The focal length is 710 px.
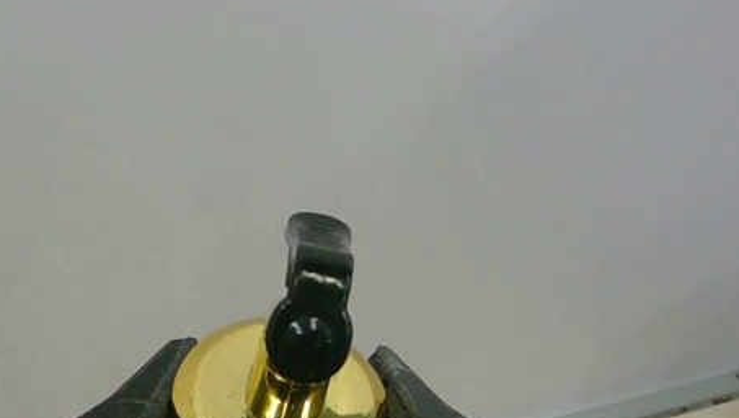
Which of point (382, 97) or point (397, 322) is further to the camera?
point (397, 322)

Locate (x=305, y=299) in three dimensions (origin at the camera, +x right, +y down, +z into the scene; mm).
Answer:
(-8, 12, 92)

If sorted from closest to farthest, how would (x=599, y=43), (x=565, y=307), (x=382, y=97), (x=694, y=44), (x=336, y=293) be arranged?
(x=336, y=293), (x=382, y=97), (x=599, y=43), (x=694, y=44), (x=565, y=307)

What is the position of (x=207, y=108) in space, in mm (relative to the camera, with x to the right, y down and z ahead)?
(-80, -49, 345)

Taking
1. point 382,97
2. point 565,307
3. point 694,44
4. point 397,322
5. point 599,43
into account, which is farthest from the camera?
point 565,307

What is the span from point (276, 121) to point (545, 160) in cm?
19.2

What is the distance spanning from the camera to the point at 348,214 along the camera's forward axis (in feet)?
1.41

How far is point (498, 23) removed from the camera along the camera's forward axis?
15.35 inches

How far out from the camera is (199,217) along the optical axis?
1.260 feet

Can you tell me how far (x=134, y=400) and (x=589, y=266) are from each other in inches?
20.18

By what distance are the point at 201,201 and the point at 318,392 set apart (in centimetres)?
28.9

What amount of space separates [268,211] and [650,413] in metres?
0.53

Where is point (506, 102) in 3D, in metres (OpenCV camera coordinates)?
(0.077, -0.060, 0.427)

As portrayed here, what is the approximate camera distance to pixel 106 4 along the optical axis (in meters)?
0.29

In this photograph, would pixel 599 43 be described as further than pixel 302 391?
Yes

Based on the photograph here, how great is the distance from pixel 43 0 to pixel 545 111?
11.41 inches

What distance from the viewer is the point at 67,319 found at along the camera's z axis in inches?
15.27

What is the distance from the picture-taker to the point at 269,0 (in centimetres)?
32.6

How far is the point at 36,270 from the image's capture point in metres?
0.36

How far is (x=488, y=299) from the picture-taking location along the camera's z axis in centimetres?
54.6

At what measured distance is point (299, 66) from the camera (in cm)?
35.3

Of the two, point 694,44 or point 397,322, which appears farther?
point 397,322

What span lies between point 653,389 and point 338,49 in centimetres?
58.4
